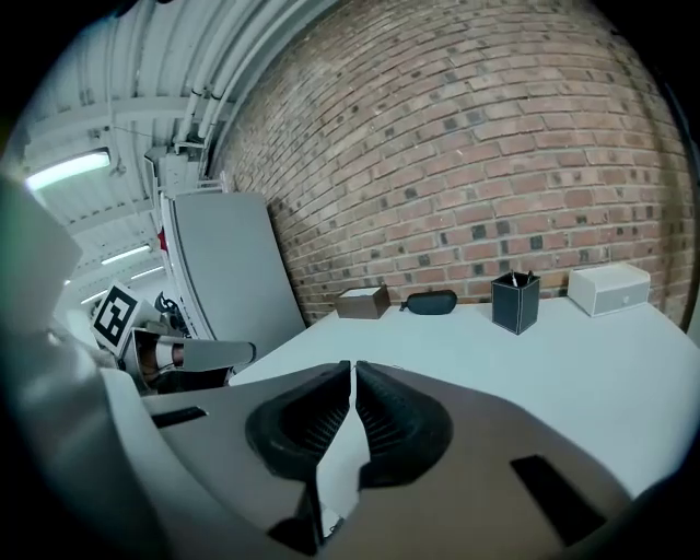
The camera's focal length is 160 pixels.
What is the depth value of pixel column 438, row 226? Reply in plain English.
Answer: The camera is 49.3 cm from pixel column 438, row 226.
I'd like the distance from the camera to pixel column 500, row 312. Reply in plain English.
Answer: About 32.1 cm.
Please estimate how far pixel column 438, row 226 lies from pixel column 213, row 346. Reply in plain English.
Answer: Best guess: 60.3 cm.
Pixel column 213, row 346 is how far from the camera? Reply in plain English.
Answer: Roughly 12.9 cm.
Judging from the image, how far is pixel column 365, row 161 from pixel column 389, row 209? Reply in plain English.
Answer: The distance is about 21.1 cm.
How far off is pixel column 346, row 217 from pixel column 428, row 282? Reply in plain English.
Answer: My estimate is 42.3 cm.
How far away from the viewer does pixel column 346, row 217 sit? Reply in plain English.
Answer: The camera is 67.3 cm from pixel column 346, row 217.
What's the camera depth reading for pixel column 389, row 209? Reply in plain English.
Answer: It's about 56.3 cm away.
